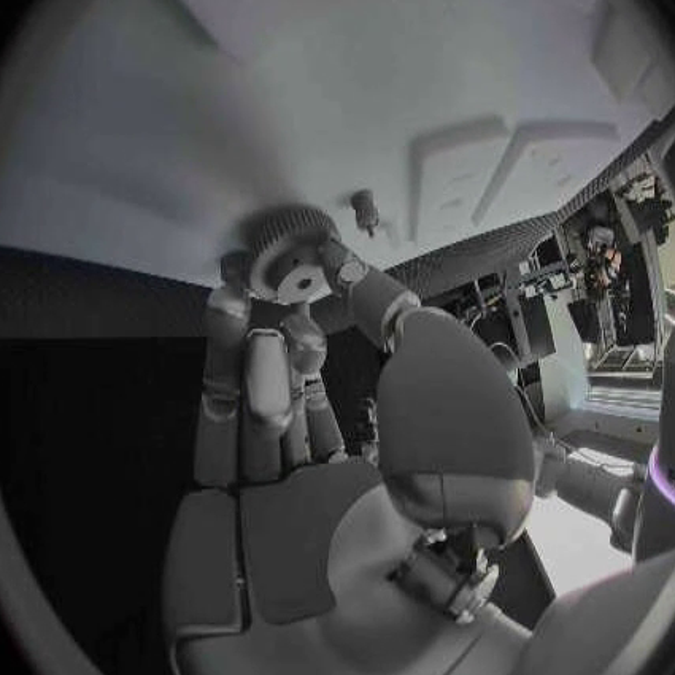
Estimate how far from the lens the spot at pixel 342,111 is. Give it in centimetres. 6.2 cm.
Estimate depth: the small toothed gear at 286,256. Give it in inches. It's 4.5 in away.
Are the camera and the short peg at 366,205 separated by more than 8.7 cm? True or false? True
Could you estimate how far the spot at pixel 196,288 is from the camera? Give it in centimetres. Its depth is about 15.4 cm.
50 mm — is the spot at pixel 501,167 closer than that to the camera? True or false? False
